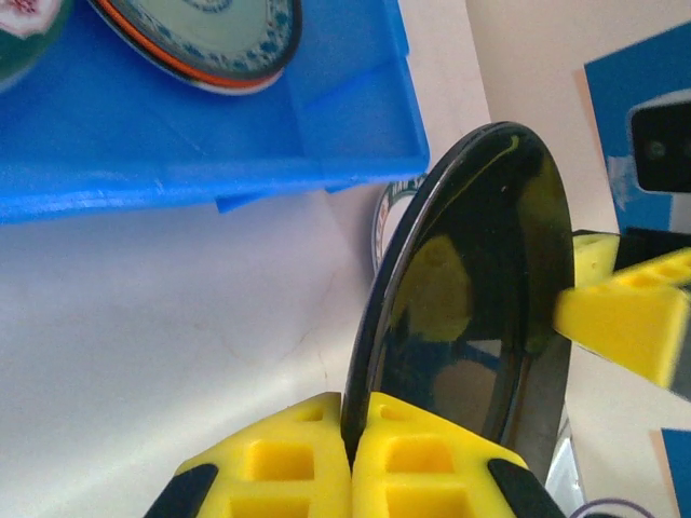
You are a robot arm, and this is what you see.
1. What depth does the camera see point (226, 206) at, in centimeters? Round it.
24
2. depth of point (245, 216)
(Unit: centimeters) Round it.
28
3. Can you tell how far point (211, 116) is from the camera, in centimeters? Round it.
26
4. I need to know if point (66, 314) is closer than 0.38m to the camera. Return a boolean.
true
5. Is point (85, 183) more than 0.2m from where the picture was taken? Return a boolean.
false
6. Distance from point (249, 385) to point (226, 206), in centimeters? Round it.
11
